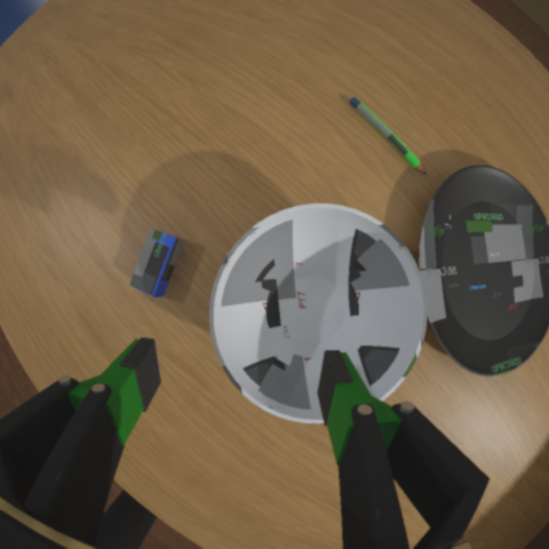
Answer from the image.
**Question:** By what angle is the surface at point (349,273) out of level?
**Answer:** 48°

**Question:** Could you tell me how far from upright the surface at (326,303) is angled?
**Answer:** 90°

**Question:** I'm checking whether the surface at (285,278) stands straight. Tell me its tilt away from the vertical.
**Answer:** 46°

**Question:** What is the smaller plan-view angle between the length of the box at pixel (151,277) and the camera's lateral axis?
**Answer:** 69°

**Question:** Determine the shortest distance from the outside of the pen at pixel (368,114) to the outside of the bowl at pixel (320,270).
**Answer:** 0.12 m

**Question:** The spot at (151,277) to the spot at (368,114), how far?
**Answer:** 0.26 m

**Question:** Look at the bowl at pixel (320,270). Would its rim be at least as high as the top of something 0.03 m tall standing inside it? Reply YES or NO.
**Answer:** YES

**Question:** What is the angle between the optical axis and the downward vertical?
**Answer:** 4°

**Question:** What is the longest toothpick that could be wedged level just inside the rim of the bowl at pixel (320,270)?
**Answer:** 0.14 m

